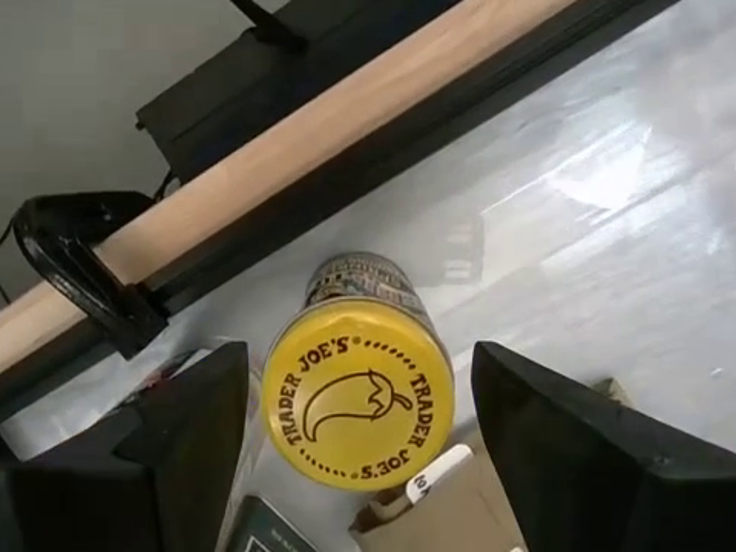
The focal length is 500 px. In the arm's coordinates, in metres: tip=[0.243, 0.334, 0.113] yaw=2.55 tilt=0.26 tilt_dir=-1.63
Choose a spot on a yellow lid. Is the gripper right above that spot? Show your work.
Yellow lid: pixel (356, 376)
Spot straight below the gripper: (368, 358)
Gap right in the image ≈ -0.003 m
Gap up in the image ≈ -0.004 m
Image right, in the arm's axes = (cos(yaw), sin(yaw)) = (cos(2.55), sin(2.55)) = (-0.830, 0.558)
Image up, in the arm's axes = (-sin(yaw), cos(yaw)) = (-0.558, -0.830)
Move = gap right · image right + gap up · image up = -0.003 · (-0.830, 0.558) + (-0.004) · (-0.558, -0.830) = (0.005, 0.002) m
New position = tip + move = (0.243, 0.334) + (0.005, 0.002) = (0.248, 0.336) m
Distance to move = √(0.005² + 0.002²) = 0.005 m
Lined up (within 0.02 m)? 0.005 < 0.02, so yes
